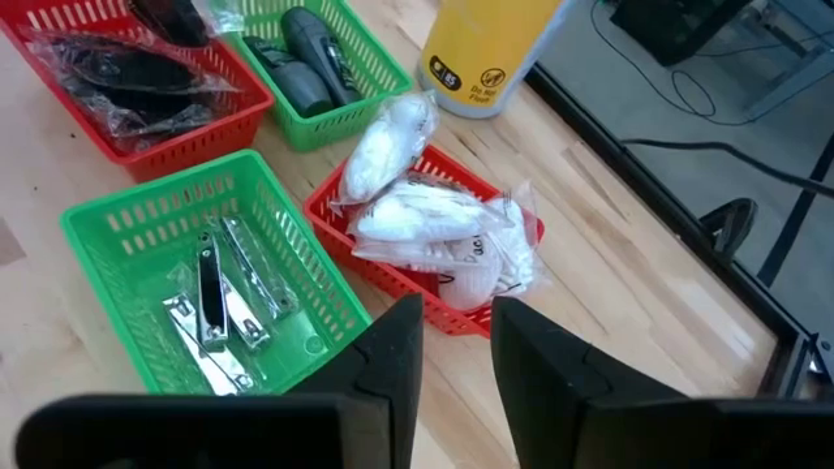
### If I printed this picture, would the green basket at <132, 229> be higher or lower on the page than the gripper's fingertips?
higher

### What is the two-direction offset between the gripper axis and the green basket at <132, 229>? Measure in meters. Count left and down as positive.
(0.187, 0.032)

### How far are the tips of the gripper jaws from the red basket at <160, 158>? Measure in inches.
9.7

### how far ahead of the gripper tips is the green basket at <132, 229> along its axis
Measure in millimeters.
149

